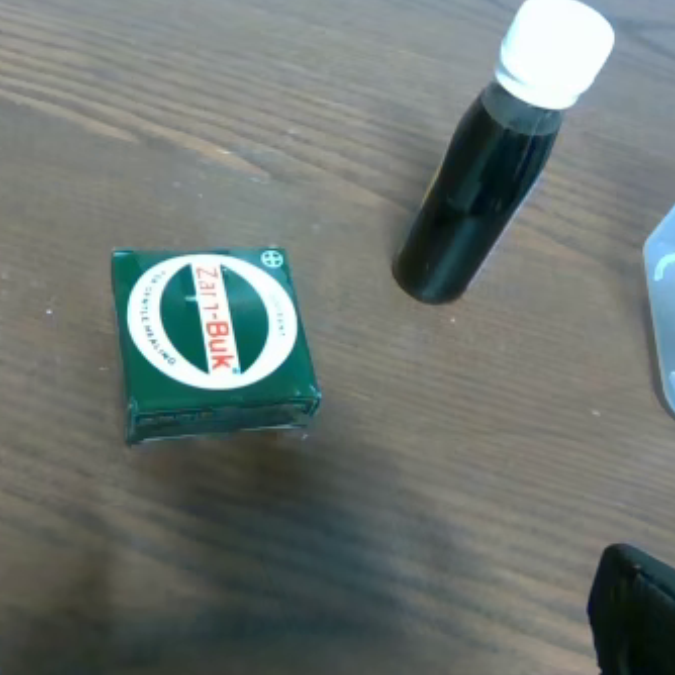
From the tips of the fingers, how far forward along the approach axis is the white cap near (558, 39)?
Answer:
Approximately 5.7 inches
From the tips of the fingers, how far forward along the approach axis is the small green box near (217, 368)?
Answer:
Approximately 4.4 inches
how far left-right is the small green box near (217, 368) relative to the hand
Answer:
Left 0.6 inches
Tell me whether the white cap near (558, 39) is left or right of the end effector.
Answer:
Right
The white cap near (558, 39) relative to the end effector axis, up/down, as seen from the wrist camera?
Answer:
Up 2.8 inches
